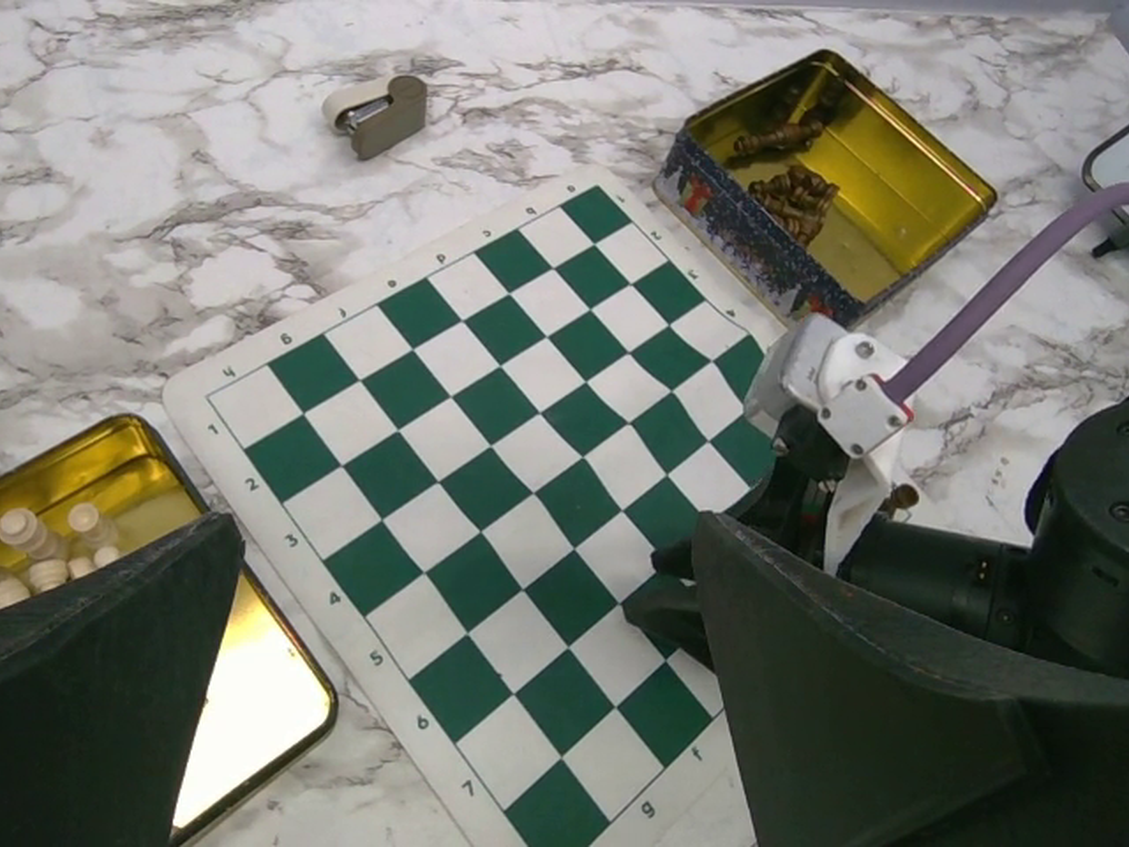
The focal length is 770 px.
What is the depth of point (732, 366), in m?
0.480
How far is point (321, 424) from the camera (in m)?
0.417
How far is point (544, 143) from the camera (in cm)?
53.8
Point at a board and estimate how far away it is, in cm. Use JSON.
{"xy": [470, 433], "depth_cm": 43.0}
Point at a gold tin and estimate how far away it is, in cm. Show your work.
Location: (912, 202)
Opposite edges: (730, 97), (911, 278)
Apparent size = sqrt((911 - 730)^2 + (278 - 97)^2) = 256 px
True size: about 18.3 cm
Depth = focal length * true size / apparent size = 770 * 18.3 / 256 = 55.0 cm
